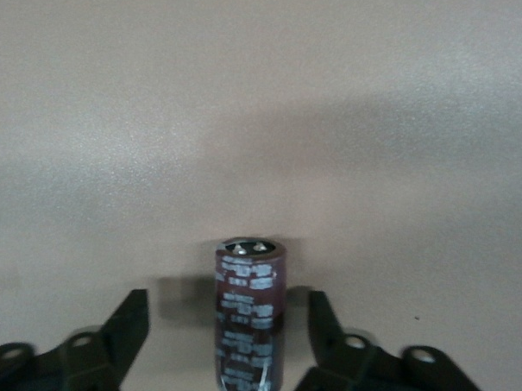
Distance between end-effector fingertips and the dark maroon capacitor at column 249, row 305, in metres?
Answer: ~0.041m.
